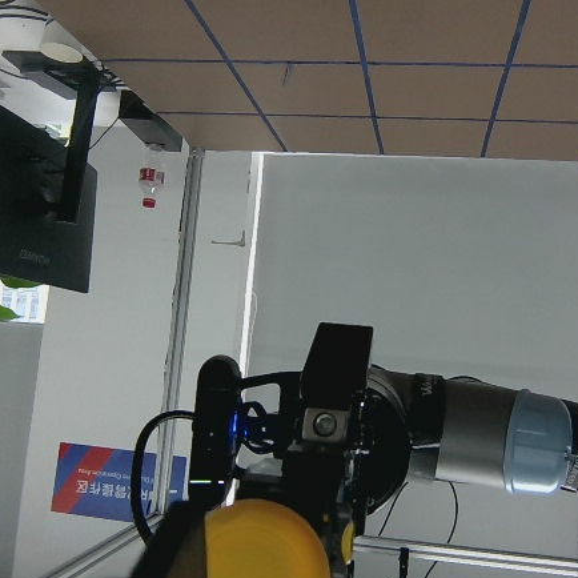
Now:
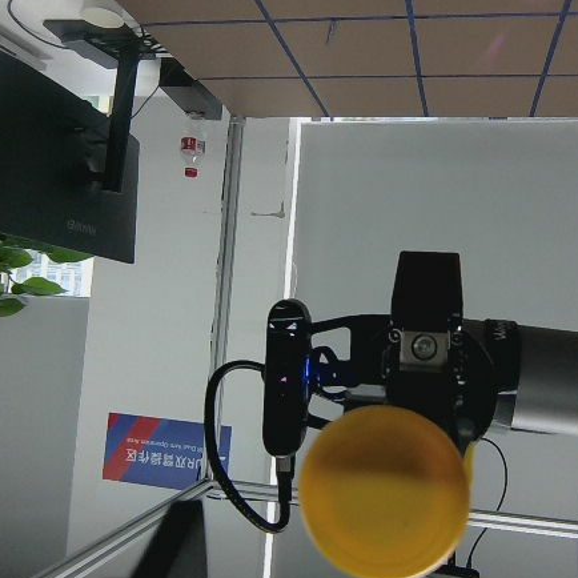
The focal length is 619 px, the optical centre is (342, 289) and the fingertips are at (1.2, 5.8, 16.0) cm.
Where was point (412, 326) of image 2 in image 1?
[317, 403]
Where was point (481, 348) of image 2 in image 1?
[396, 411]
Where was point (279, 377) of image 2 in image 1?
[207, 432]
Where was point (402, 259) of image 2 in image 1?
[319, 331]
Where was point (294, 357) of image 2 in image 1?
[222, 414]
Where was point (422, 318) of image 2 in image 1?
[330, 392]
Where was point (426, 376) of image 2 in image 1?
[322, 455]
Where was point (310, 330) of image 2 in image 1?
[241, 386]
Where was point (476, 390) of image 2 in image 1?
[388, 451]
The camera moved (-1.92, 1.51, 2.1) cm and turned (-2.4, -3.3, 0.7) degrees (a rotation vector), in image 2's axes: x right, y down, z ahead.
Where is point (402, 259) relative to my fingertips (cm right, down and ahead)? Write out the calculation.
Same point in image 1: (319, 331)
Lens distortion: small
With the camera's turn undone = (319, 331) rotated by (2.4, 3.3, -0.7) degrees = (355, 305)
Disparity in x = 355 - 402 = -47 px
Pixels from centre = 355 - 342 = 13 px
Depth = (focal length * move right - pixels from centre * move ahead) / disparity = (619 * (-1.92) - 13 * 2.1) / (-47) = (-1188.48 - 27.3) / (-47) = -1215.78 / (-47) = 25.9 cm
Right of the camera = (x - centre x) * depth / focal length = (402 - 342) * 25.9 / 619 = 2.5 cm
Down from the camera = (y - centre y) * depth / focal length = (259 - 289) * 25.9 / 619 = -1.3 cm
From the fingertips = (right, down, depth) - fingertips = (2.5, -1.3, 25.9) - (1.2, 5.8, 16.0) = (1.3, -7.1, 9.9) cm
Would the fingertips close on that exact spot? no
